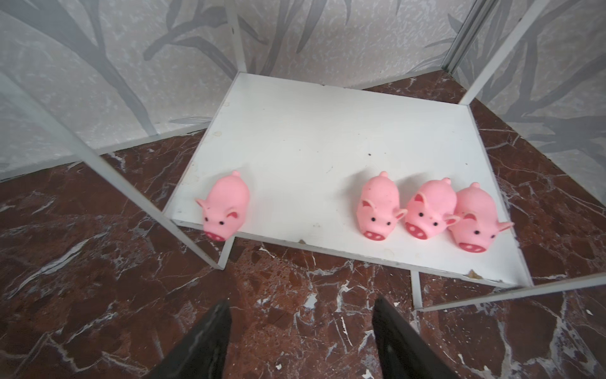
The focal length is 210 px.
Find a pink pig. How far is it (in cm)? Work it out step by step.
Pixel: (224, 206)
Opposite edges: (210, 190), (241, 225)
Apparent size = √((241 - 210)² + (225 - 190)²) = 47 px
Real size ≈ 3.4 cm
Depth = focal length × real size / apparent size = 210 × 3.4 / 47 = 15.2 cm
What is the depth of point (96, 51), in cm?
32.9
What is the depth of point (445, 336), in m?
0.279
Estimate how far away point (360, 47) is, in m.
0.500
